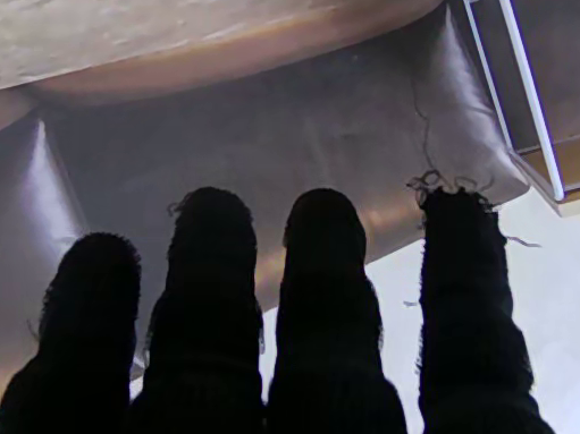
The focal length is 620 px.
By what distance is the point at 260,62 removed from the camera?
526 mm

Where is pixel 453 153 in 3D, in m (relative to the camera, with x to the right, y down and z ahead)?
(0.156, -0.062, 0.587)

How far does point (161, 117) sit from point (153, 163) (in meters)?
0.040

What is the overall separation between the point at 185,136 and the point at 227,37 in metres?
0.093

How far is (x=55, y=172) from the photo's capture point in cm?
45.7

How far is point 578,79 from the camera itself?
70.6 cm

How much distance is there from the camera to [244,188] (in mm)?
506

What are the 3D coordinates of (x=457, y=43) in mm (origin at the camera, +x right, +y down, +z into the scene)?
(170, -176, 614)

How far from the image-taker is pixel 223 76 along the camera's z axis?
515 mm

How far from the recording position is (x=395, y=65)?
0.580 meters

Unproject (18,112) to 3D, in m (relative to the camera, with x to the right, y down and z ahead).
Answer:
(-0.203, -0.079, 0.459)

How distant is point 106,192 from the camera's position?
465mm

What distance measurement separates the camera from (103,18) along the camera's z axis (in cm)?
35.2

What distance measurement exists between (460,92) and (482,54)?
2.16 inches

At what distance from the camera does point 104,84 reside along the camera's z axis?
0.477m
